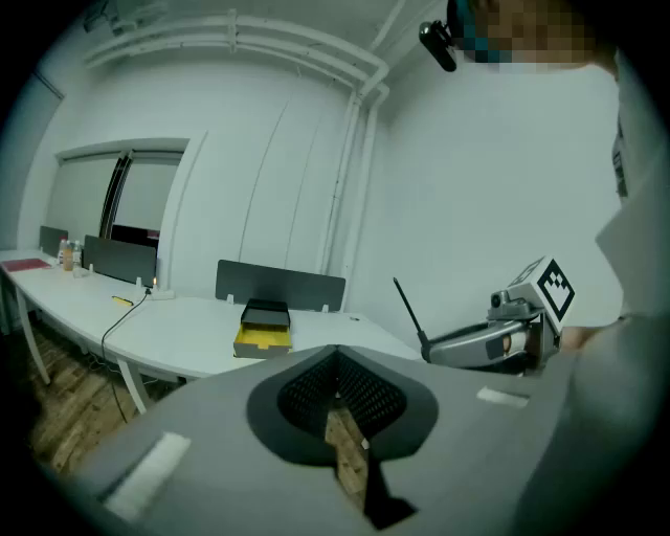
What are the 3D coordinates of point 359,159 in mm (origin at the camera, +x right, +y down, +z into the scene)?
(211, -937, 1216)

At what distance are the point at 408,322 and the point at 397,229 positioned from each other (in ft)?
2.124

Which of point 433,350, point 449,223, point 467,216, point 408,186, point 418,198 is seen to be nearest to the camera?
point 433,350

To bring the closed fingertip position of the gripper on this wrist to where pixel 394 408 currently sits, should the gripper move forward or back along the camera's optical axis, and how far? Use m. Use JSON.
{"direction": "back", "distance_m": 0.061}

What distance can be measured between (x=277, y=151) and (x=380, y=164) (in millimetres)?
917

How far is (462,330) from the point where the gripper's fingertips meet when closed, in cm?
17.4

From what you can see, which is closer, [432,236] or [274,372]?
[274,372]

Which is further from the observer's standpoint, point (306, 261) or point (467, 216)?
point (306, 261)

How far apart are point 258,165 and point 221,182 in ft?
0.895

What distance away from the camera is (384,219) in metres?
1.229

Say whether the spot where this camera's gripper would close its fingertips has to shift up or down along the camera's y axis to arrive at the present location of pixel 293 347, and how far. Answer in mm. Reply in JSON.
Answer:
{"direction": "down", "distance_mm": 263}

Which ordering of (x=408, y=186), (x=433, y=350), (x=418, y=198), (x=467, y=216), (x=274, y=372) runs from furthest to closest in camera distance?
(x=408, y=186) → (x=418, y=198) → (x=467, y=216) → (x=433, y=350) → (x=274, y=372)

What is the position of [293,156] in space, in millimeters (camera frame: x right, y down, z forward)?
(-307, -813, 1005)

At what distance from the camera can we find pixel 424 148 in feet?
3.041

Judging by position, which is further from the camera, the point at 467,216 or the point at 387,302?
the point at 387,302

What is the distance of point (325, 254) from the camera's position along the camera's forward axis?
1066 mm

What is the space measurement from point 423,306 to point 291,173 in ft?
3.999

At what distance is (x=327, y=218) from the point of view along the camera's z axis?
1.060 meters

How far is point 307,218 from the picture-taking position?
3.568ft

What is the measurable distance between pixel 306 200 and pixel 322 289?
0.642 m

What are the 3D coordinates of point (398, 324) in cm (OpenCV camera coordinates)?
(39.4, 36.0, 92.0)

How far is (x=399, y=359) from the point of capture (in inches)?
3.00

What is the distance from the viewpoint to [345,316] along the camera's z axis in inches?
42.19

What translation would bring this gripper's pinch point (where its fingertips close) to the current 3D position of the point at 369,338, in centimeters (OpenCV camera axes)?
(17.0, 33.0, 67.7)

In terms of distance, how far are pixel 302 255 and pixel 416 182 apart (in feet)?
3.198

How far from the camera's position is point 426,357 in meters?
0.142

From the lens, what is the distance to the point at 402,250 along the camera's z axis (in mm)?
1015
